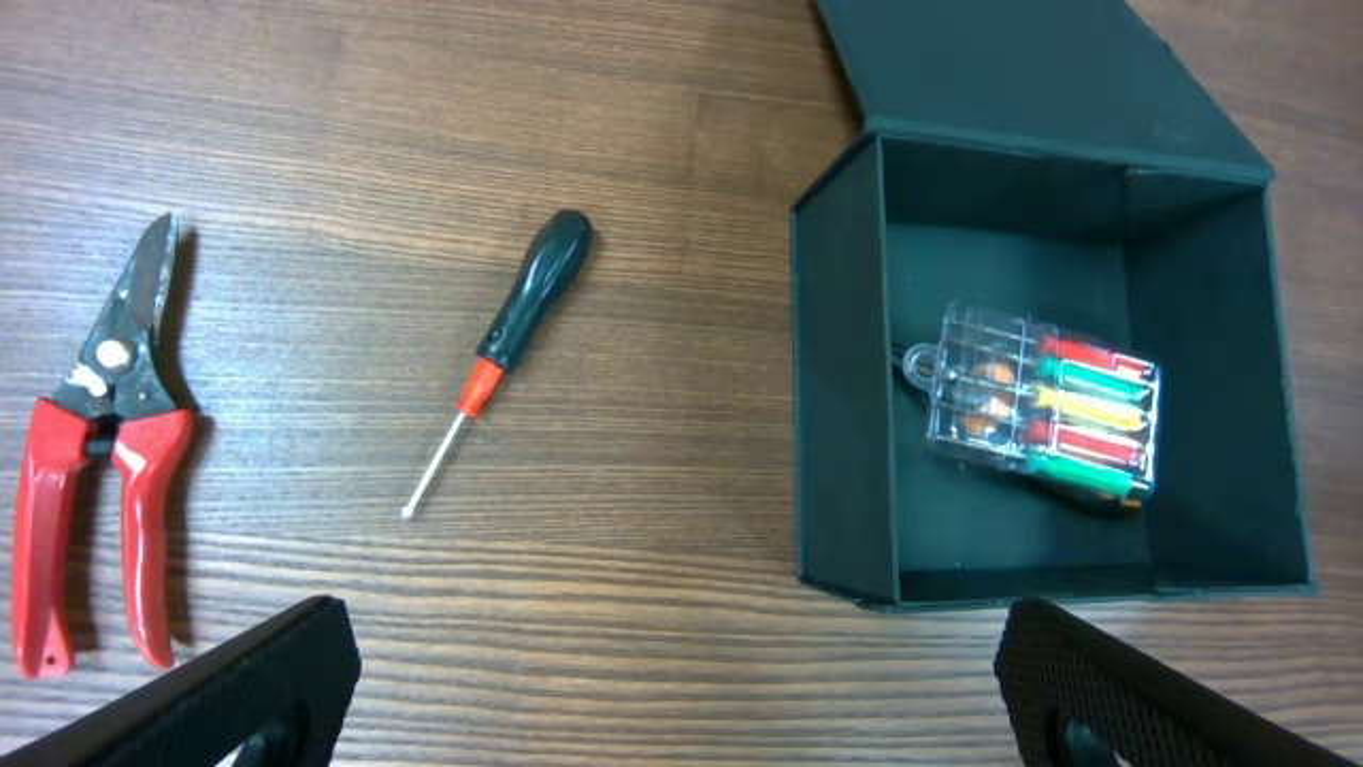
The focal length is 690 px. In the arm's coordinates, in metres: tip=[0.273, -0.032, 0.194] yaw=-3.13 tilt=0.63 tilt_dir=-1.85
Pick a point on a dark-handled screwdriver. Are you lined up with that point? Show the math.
Dark-handled screwdriver: at (561, 246)
Where the gripper would land if it went straight down: (578, 532)
Offset right in the image ≈ -0.013 m
Offset up in the image ≈ 0.119 m
Image right, in the arm's axes = (cos(yaw), sin(yaw)) = (cos(-3.13), sin(-3.13)) = (-1.000, -0.012)
Image up, in the arm's axes = (-sin(yaw), cos(yaw)) = (0.012, -1.000)
Move = offset right * image right + offset up * image up = -0.013 * (-1.000, -0.012) + 0.119 * (0.012, -1.000) = (0.014, -0.119) m
Goal = tip + move = (0.273, -0.032) + (0.014, -0.119) = (0.287, -0.151) m
Length of the move = sqrt(0.014^2 + (-0.119)^2) = 0.120 m
Lined up (within 0.02 m)? 0.120 >= 0.02, so no
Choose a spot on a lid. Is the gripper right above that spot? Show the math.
Lid: at (1044, 75)
Where the gripper would land if it went straight down: (578, 532)
Offset right in the image ≈ 0.197 m
Offset up in the image ≈ 0.205 m
Image right, in the arm's axes = (cos(yaw), sin(yaw)) = (cos(-3.13), sin(-3.13)) = (-1.000, -0.012)
Image up, in the arm's axes = (-sin(yaw), cos(yaw)) = (0.012, -1.000)
Move = offset right * image right + offset up * image up = 0.197 * (-1.000, -0.012) + 0.205 * (0.012, -1.000) = (-0.195, -0.207) m
Goal = tip + move = (0.273, -0.032) + (-0.195, -0.207) = (0.078, -0.239) m
Length of the move = sqrt((-0.195)^2 + (-0.207)^2) = 0.284 m
Lined up (within 0.02 m)? 0.284 >= 0.02, so no
